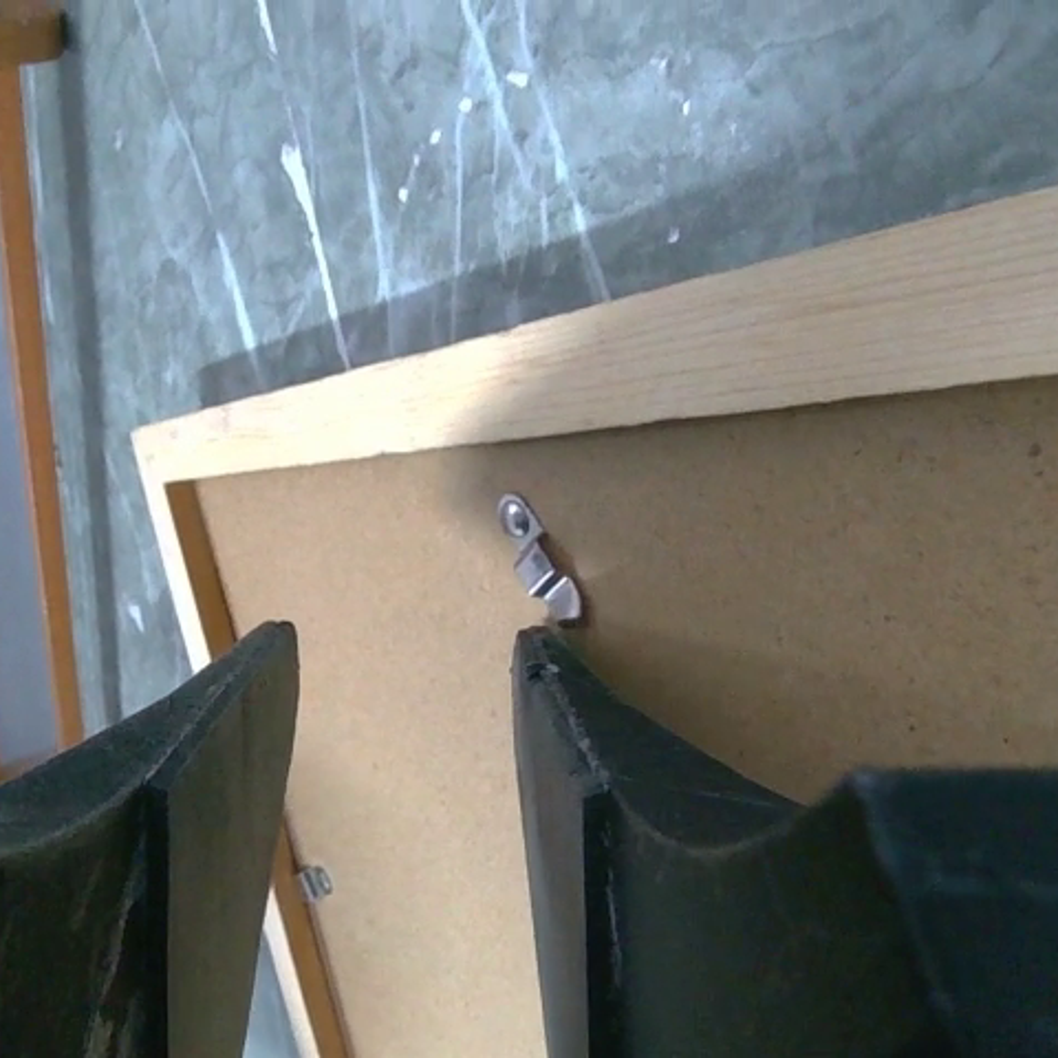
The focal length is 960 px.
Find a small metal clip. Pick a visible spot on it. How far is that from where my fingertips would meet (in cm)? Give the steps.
Where the fingertips would meet: pixel (405, 645), depth ≈ 14.9 cm
Small metal clip: pixel (552, 585), depth ≈ 14.8 cm
Forward = object depth - fingertip depth = 14.8 - 14.9 = -0.1 cm
Right of the fingertips ≈ 2.3 cm
Down from the fingertips ≈ -0.9 cm
Total distance = sqrt(forward^2 + right^2 + down^2) = sqrt((-0.1)^2 + 2.3^2 + (-0.9)^2) = 2.5 cm
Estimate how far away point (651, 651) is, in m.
0.136
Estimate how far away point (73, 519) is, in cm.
36.8
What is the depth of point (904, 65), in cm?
9.7
